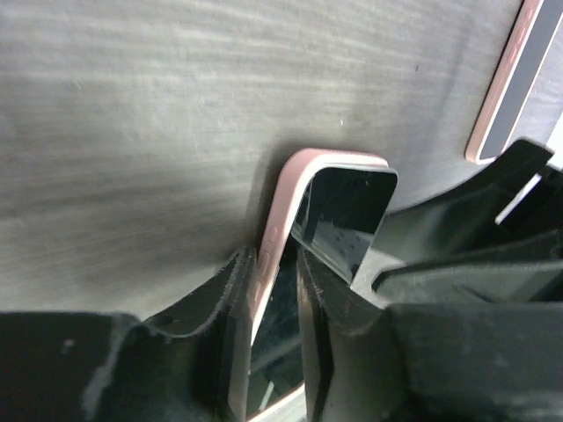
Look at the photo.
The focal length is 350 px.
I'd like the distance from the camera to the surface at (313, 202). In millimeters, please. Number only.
147
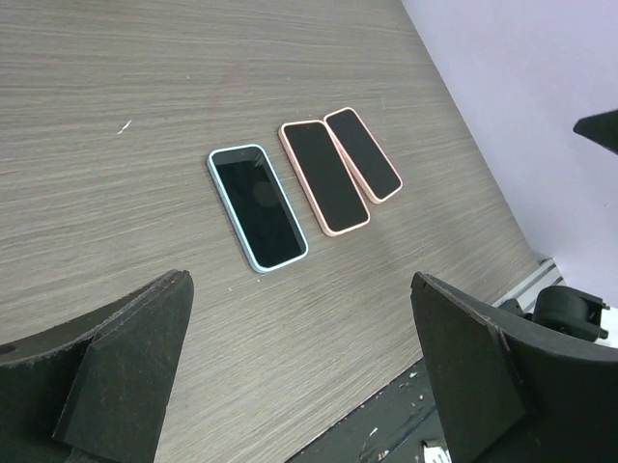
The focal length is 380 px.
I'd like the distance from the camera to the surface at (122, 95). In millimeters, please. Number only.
405
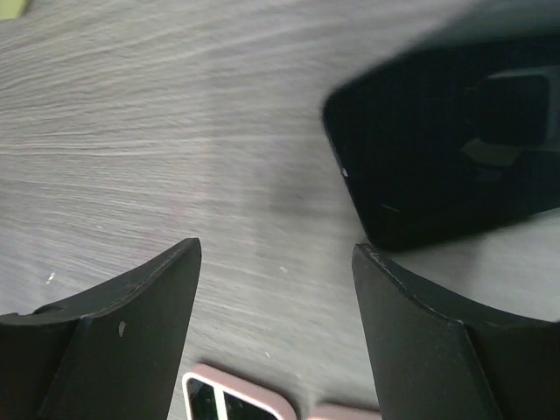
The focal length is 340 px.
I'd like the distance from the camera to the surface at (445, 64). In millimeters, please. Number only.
116
